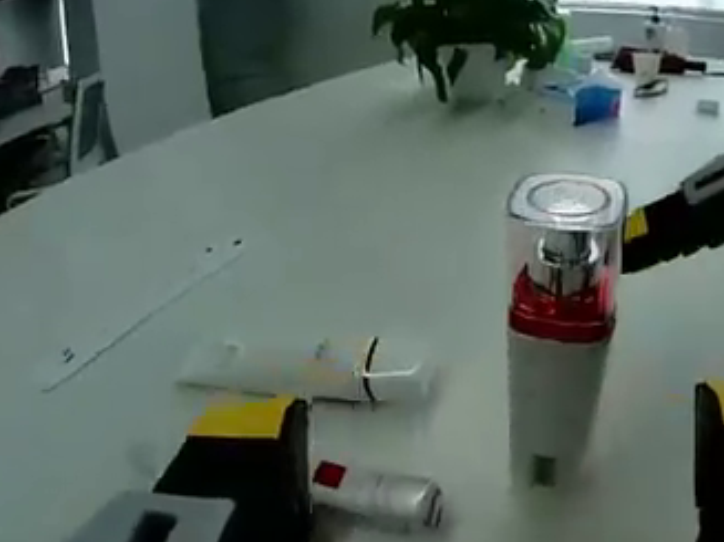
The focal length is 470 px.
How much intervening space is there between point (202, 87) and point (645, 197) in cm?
303.3

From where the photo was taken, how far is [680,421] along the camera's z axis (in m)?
0.223

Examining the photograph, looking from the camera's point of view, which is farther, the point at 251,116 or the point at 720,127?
the point at 251,116

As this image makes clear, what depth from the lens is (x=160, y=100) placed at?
8.800ft

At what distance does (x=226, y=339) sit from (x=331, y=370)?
0.120m

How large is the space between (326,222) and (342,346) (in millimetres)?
238

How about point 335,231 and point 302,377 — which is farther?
point 335,231

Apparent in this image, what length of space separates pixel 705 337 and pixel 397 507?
0.795 feet

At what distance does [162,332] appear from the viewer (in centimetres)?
38.8

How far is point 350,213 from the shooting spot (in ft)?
1.734

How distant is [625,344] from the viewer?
0.287 m

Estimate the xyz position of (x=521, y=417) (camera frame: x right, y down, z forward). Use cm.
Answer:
(6.2, 6.3, 18.2)

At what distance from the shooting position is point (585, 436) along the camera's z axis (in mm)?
182

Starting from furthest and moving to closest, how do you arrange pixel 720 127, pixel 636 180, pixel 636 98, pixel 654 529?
1. pixel 636 98
2. pixel 720 127
3. pixel 636 180
4. pixel 654 529

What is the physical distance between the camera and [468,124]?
75.4 cm

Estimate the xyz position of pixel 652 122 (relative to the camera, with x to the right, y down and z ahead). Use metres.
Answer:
(0.498, -0.250, 0.670)

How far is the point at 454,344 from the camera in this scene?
329 millimetres
